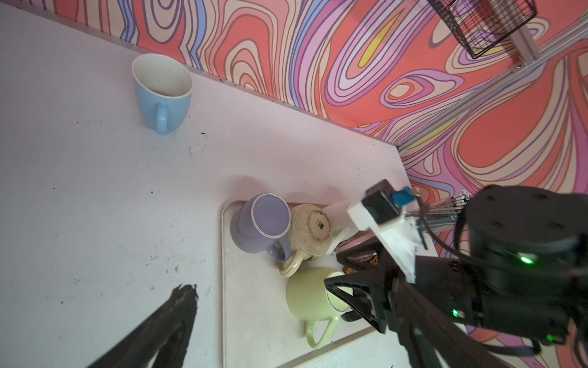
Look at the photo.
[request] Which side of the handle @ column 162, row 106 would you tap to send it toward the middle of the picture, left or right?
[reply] left
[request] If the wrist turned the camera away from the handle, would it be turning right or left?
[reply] right
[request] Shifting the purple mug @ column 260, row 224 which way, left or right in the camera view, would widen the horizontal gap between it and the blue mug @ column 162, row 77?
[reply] right
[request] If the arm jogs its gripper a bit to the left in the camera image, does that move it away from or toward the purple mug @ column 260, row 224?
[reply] toward
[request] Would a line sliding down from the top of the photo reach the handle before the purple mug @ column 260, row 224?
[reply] yes
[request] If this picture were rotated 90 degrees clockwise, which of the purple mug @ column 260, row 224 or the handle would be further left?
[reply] the purple mug
